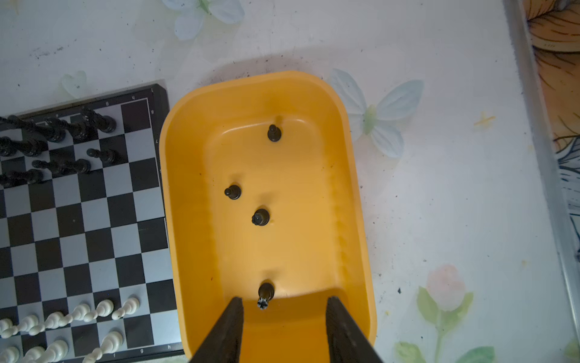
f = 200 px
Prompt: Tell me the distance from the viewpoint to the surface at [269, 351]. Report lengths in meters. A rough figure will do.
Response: 0.20

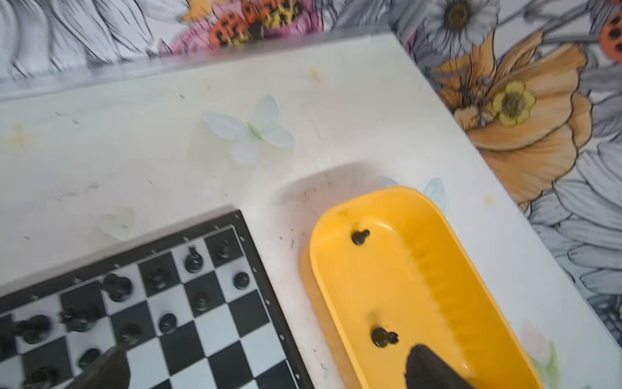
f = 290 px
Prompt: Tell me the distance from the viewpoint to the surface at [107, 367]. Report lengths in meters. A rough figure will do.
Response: 0.08

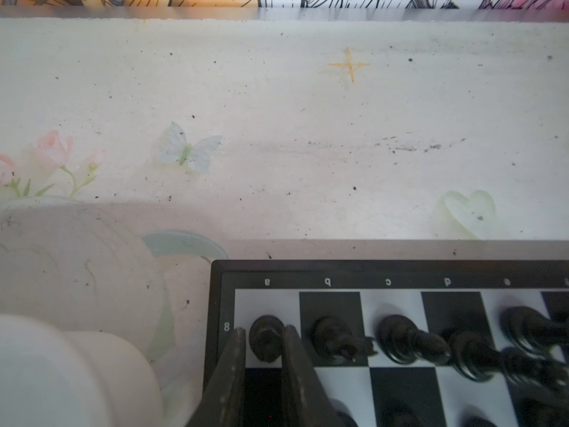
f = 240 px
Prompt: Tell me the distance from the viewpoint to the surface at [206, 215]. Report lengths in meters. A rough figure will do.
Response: 0.15

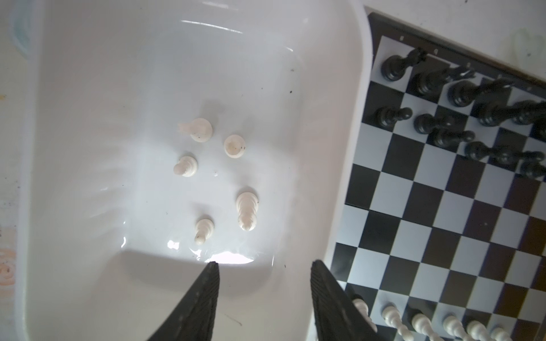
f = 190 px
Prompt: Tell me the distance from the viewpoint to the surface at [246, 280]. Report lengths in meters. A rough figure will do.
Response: 0.18

